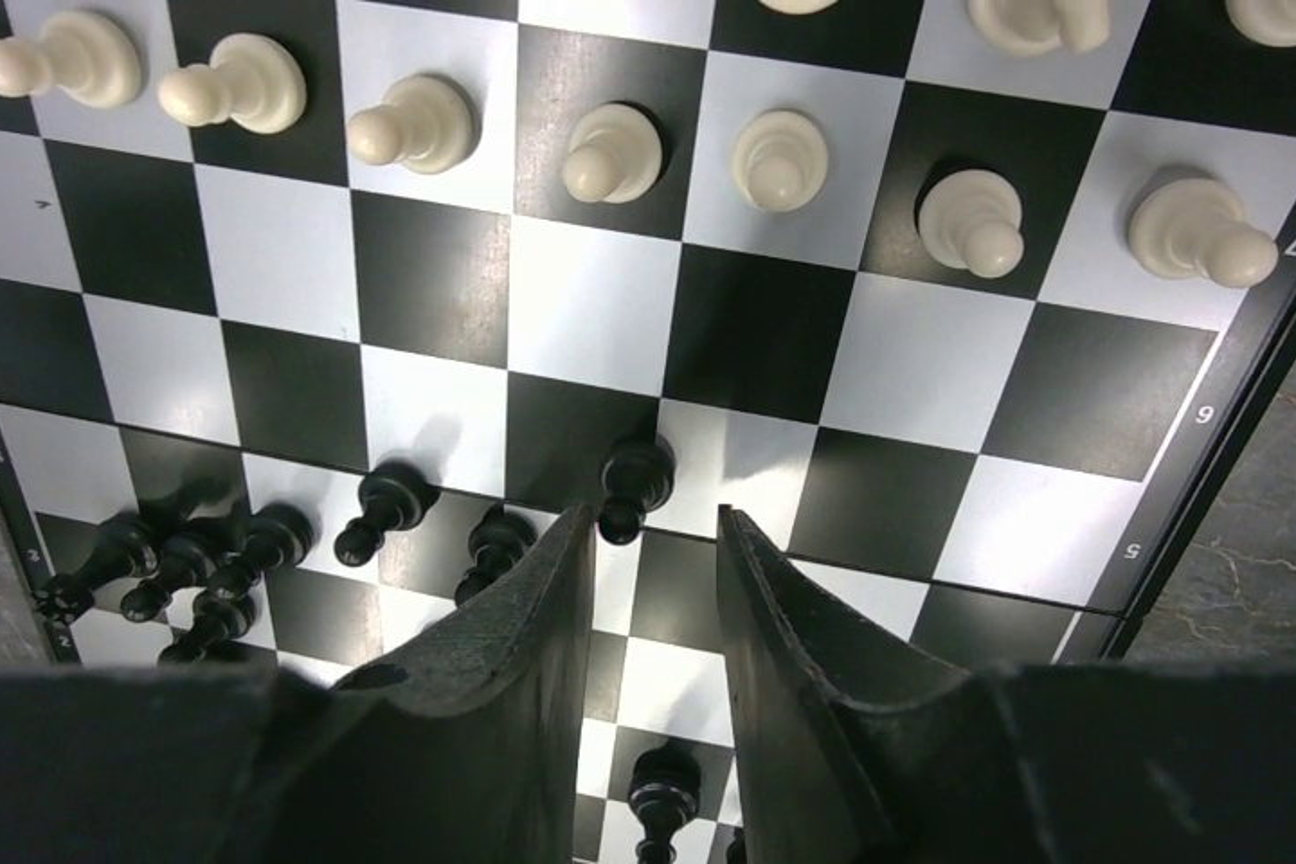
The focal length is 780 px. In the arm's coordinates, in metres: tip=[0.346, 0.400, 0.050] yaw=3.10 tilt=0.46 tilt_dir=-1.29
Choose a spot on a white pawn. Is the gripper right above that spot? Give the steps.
White pawn: pixel (81, 58)
Where the gripper would land: (661, 498)
Gap right in the image: about -0.099 m
Gap up in the image: about 0.082 m
Image right, in the arm's axes = (cos(yaw), sin(yaw)) = (cos(3.10), sin(3.10)) = (-0.999, 0.042)
Image up, in the arm's axes = (-sin(yaw), cos(yaw)) = (-0.042, -0.999)
Move = gap right * image right + gap up * image up = -0.099 * (-0.999, 0.042) + 0.082 * (-0.042, -0.999) = (0.095, -0.086) m
Goal = tip + move = (0.346, 0.400) + (0.095, -0.086) = (0.441, 0.314) m
Distance to move = sqrt(0.095^2 + (-0.086)^2) = 0.128 m
Lined up (within 0.02 m)? 0.128 >= 0.02, so no
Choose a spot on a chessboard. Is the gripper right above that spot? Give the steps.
Chessboard: pixel (240, 315)
Where the gripper would land: (661, 498)
Gap right in the image: about -0.089 m
Gap up in the image: about 0.032 m
Image right, in the arm's axes = (cos(yaw), sin(yaw)) = (cos(3.10), sin(3.10)) = (-0.999, 0.042)
Image up, in the arm's axes = (-sin(yaw), cos(yaw)) = (-0.042, -0.999)
Move = gap right * image right + gap up * image up = -0.089 * (-0.999, 0.042) + 0.032 * (-0.042, -0.999) = (0.088, -0.036) m
Goal = tip + move = (0.346, 0.400) + (0.088, -0.036) = (0.434, 0.364) m
Distance to move = sqrt(0.088^2 + (-0.036)^2) = 0.095 m
Lined up (within 0.02 m)? 0.095 >= 0.02, so no
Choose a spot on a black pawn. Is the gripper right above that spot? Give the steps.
Black pawn: pixel (395, 490)
Where the gripper would land: (661, 498)
Gap right in the image: about -0.059 m
Gap up in the image: about -0.004 m
Image right, in the arm's axes = (cos(yaw), sin(yaw)) = (cos(3.10), sin(3.10)) = (-0.999, 0.042)
Image up, in the arm's axes = (-sin(yaw), cos(yaw)) = (-0.042, -0.999)
Move = gap right * image right + gap up * image up = -0.059 * (-0.999, 0.042) + (-0.004) * (-0.042, -0.999) = (0.059, 0.002) m
Goal = tip + move = (0.346, 0.400) + (0.059, 0.002) = (0.405, 0.402) m
Distance to move = sqrt(0.059^2 + 0.002^2) = 0.059 m
Lined up (within 0.02 m)? 0.059 >= 0.02, so no
